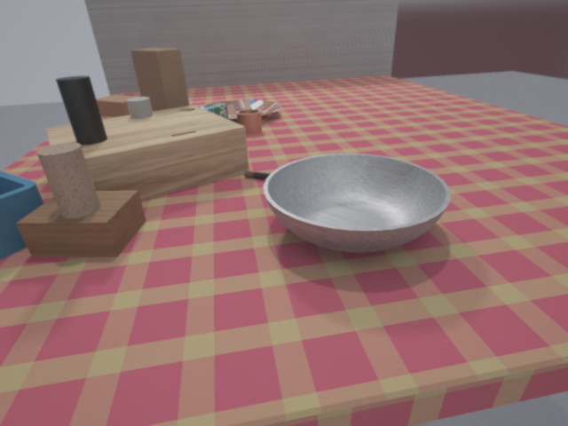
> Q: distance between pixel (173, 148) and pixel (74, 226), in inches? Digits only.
5.0
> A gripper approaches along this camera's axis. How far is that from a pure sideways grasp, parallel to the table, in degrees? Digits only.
29
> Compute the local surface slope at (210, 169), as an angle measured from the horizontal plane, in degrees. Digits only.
90
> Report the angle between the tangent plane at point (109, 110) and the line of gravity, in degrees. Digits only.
0
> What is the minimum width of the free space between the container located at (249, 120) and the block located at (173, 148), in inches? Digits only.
2.6
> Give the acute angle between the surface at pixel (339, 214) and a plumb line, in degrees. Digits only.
90
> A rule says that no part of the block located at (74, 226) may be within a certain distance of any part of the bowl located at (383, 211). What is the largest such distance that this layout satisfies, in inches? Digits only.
4.3
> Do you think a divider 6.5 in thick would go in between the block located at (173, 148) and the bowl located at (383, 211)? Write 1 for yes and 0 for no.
0
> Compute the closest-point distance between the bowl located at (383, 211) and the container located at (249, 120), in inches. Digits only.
9.3
